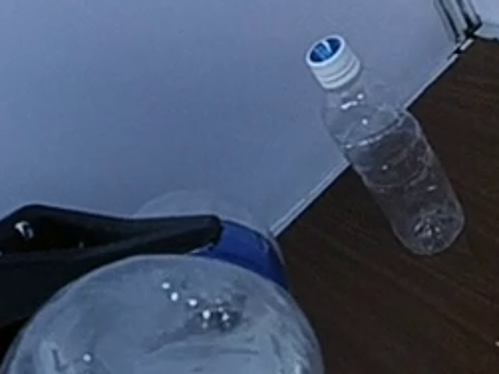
1. how wide the bottle near (378, 136) is (cm)?
5.9 centimeters
2. Depth of the bottle near (378, 136) from the viewer (cm)?
46.4 centimeters
